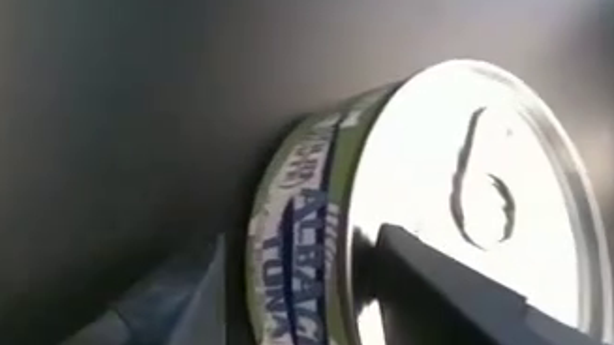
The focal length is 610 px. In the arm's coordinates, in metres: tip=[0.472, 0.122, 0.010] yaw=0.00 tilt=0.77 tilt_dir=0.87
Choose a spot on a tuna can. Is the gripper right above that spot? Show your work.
Tuna can: pixel (295, 284)
Spot straight below the gripper: (307, 253)
Offset right in the image ≈ -0.004 m
Offset up in the image ≈ -0.005 m
Image right, in the arm's axes = (cos(yaw), sin(yaw)) = (cos(0.00), sin(0.00)) = (1.000, 0.000)
Image up, in the arm's axes = (-sin(yaw), cos(yaw)) = (0.000, 1.000)
Move = offset right × image right + offset up × image up = -0.004 × (1.000, 0.000) + (-0.005) × (0.000, 1.000) = (-0.004, -0.005) m
Target = tip + move = (0.472, 0.122) + (-0.004, -0.005) = (0.468, 0.117) m
Distance to move = √((-0.004)² + (-0.005)²) = 0.006 m
Lined up (within 0.02 m)? 0.006 < 0.02, so yes
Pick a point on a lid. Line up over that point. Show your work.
Lid: pixel (483, 190)
Spot straight below the gripper: (307, 253)
Offset right in the image ≈ 0.032 m
Offset up in the image ≈ 0.012 m
Image right, in the arm's axes = (cos(yaw), sin(yaw)) = (cos(0.00), sin(0.00)) = (1.000, 0.000)
Image up, in the arm's axes = (-sin(yaw), cos(yaw)) = (0.000, 1.000)
Move = offset right × image right + offset up × image up = 0.032 × (1.000, 0.000) + 0.012 × (0.000, 1.000) = (0.032, 0.012) m
Target = tip + move = (0.472, 0.122) + (0.032, 0.012) = (0.504, 0.134) m
Distance to move = √(0.032² + 0.012²) = 0.034 m
Already lined up (within 0.02 m)? 0.034 ≥ 0.02, so no
